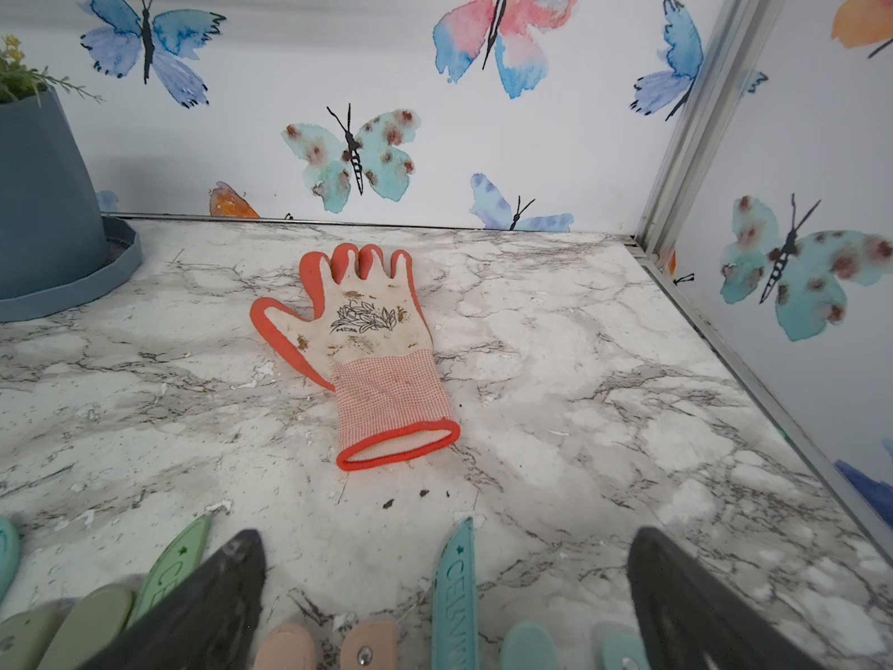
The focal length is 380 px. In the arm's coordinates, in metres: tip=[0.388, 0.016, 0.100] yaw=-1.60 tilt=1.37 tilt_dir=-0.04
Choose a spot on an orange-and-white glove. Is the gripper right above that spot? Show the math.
Orange-and-white glove: pixel (362, 348)
Spot straight below the gripper: (424, 660)
Offset right in the image ≈ -0.049 m
Offset up in the image ≈ 0.156 m
Image right, in the arm's axes = (cos(yaw), sin(yaw)) = (cos(-1.60), sin(-1.60)) = (-0.029, -1.000)
Image up, in the arm's axes = (-sin(yaw), cos(yaw)) = (1.000, -0.029)
Move = offset right * image right + offset up * image up = -0.049 * (-0.029, -1.000) + 0.156 * (1.000, -0.029) = (0.157, 0.044) m
Goal = tip + move = (0.388, 0.016) + (0.157, 0.044) = (0.545, 0.060) m
Distance to move = sqrt(0.157^2 + 0.044^2) = 0.163 m
Lined up (within 0.02 m)? 0.163 >= 0.02, so no
